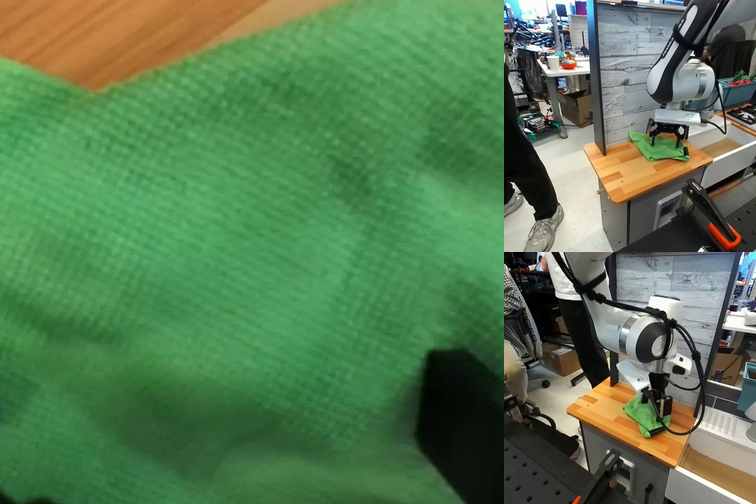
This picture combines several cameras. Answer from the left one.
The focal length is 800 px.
The actual distance between the spot at (x=68, y=282) and the spot at (x=311, y=50) is close to two inches.
In this photo, of the spot at (x=407, y=477) and the nubbly green cloth at (x=206, y=228), the more distant one is the spot at (x=407, y=477).
From the viewpoint of this photo, the spot at (x=50, y=268) is six inches away.
In this image, the depth of the spot at (x=311, y=50) is roughly six inches.
Along the camera's viewing axis, the spot at (x=246, y=95) is six inches out.
The actual distance between the spot at (x=50, y=268) and the spot at (x=246, y=95) is close to two inches.
